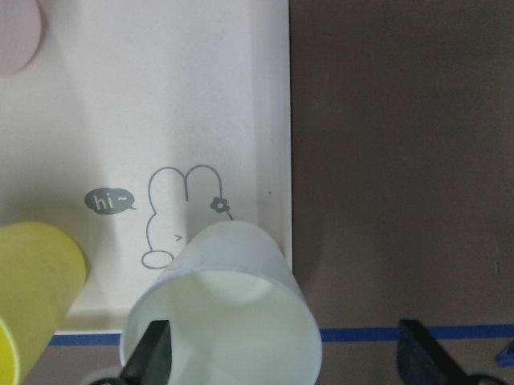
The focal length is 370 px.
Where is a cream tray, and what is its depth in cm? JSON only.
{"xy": [225, 96], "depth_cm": 19.8}
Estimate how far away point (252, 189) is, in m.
0.211
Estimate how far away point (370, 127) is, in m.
0.204
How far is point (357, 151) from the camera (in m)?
0.208
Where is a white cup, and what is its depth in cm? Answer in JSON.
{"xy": [230, 308], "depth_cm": 22.9}
